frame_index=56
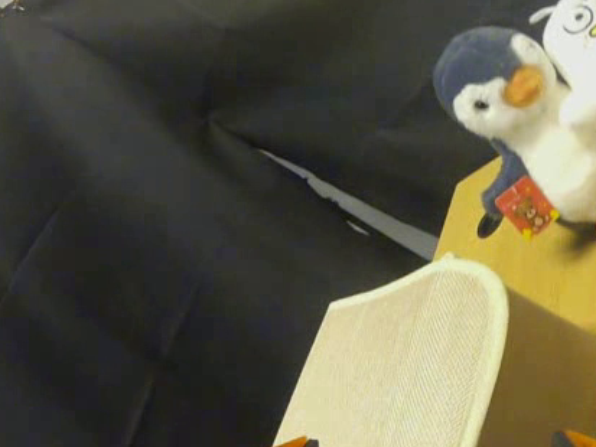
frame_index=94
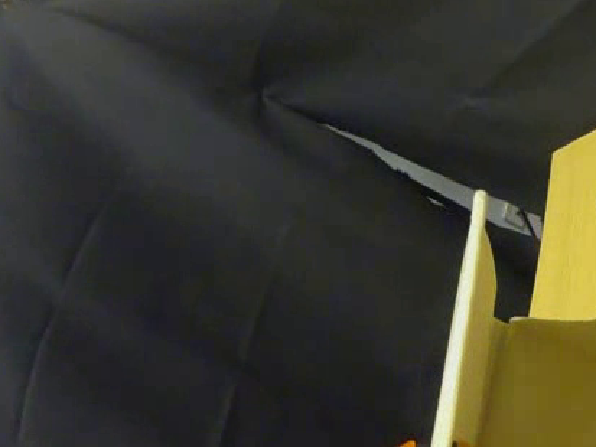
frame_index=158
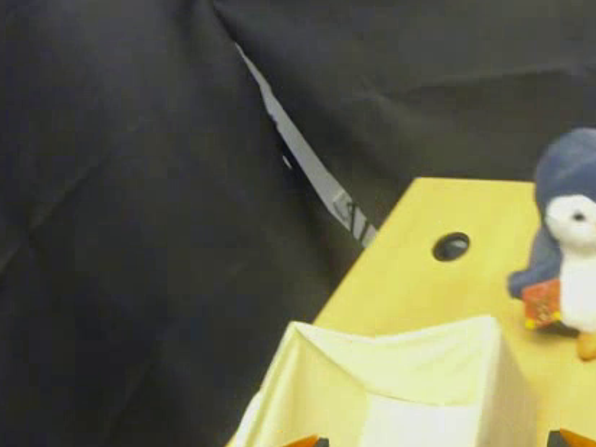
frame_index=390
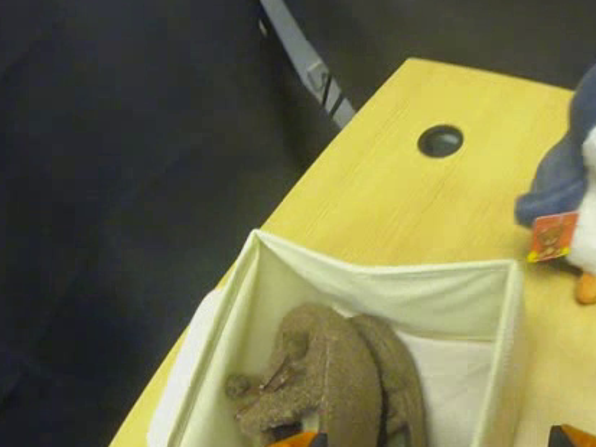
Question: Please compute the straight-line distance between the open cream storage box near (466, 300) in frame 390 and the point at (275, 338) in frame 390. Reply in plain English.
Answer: A string stretched from the open cream storage box near (466, 300) in frame 390 to the point at (275, 338) in frame 390 would measure 147mm.

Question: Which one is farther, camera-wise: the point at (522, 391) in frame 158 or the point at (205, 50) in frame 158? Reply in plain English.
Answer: Of the point at (522, 391) in frame 158 and the point at (205, 50) in frame 158, the camera is farther from the point at (205, 50) in frame 158.

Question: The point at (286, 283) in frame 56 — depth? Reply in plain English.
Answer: The depth at the point at (286, 283) in frame 56 is 1035mm.

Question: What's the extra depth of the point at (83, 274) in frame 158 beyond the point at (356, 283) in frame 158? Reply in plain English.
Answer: The point at (83, 274) in frame 158 is farther from the camera than the point at (356, 283) in frame 158 by 125mm.

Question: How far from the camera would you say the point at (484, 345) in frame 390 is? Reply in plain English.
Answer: Relative to the camera, the point at (484, 345) in frame 390 sits at a depth of 389mm.

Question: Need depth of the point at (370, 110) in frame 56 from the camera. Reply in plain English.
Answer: From the lens, the point at (370, 110) in frame 56 is about 862mm away.

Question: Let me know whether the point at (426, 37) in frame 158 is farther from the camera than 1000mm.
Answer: nope

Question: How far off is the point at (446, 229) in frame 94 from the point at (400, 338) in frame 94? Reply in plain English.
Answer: distance from the point at (400, 338) in frame 94 to the point at (446, 229) in frame 94 is roughly 286mm

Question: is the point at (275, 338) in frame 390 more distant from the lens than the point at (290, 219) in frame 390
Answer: nope

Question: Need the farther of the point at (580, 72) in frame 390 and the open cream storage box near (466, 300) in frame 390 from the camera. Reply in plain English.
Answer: In terms of distance to the camera, between the point at (580, 72) in frame 390 and the open cream storage box near (466, 300) in frame 390 the larger belongs to the point at (580, 72) in frame 390.

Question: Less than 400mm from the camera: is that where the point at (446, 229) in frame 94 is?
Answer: nope

